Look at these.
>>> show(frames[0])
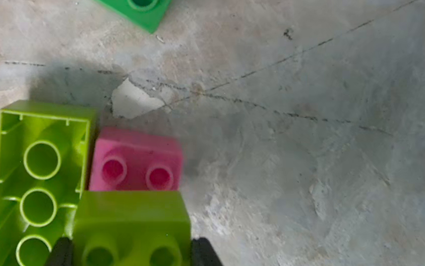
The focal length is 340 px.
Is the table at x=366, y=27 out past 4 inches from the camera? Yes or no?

Yes.

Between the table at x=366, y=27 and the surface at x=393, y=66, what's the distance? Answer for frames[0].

0.7 inches.

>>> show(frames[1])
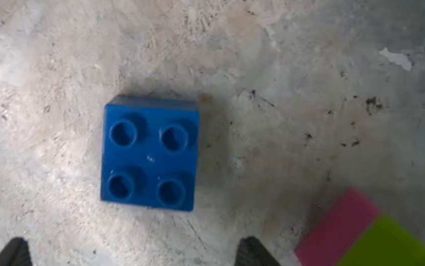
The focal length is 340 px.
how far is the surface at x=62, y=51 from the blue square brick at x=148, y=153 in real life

2.0 inches.

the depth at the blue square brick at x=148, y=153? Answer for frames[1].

4.4 inches.

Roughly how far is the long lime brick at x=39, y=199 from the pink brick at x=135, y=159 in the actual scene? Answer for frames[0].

1.6 inches.

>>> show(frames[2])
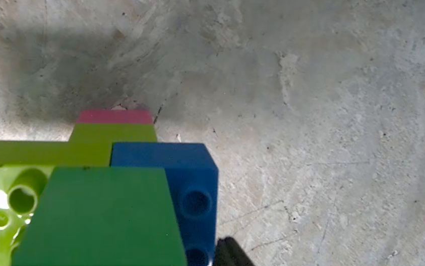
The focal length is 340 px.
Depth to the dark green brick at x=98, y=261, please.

2.4 inches.

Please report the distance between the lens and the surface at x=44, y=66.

5.3 inches.

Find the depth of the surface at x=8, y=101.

5.3 inches.

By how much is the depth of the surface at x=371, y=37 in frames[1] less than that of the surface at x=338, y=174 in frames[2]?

2.3 inches.

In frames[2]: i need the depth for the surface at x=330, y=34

6.7 inches.

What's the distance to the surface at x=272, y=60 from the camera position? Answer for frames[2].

6.5 inches.

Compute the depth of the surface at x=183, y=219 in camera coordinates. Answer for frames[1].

5.5 inches.

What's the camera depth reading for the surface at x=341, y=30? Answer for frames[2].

6.7 inches.

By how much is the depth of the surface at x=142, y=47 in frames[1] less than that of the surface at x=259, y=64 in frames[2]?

1.6 inches.

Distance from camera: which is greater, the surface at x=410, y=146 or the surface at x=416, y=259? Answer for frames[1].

The surface at x=410, y=146.

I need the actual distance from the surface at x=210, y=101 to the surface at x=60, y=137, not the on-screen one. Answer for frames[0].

2.4 inches.

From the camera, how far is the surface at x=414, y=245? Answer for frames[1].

4.5 inches.

